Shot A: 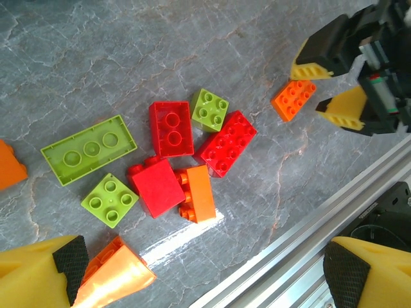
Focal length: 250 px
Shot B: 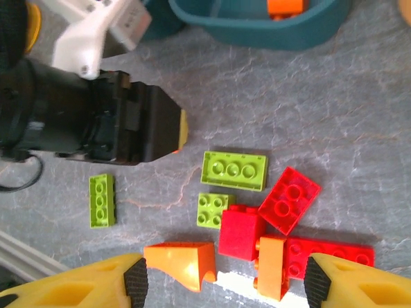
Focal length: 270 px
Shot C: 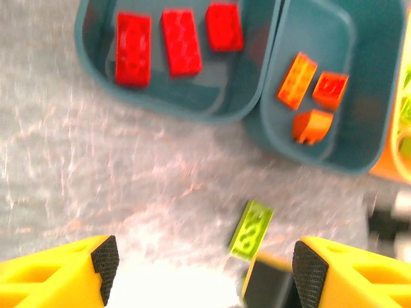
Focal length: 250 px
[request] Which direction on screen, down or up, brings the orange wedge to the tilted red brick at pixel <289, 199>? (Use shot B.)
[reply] up
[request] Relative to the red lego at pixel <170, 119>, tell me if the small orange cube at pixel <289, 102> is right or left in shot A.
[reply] right
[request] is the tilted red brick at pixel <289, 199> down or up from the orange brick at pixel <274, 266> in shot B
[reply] up
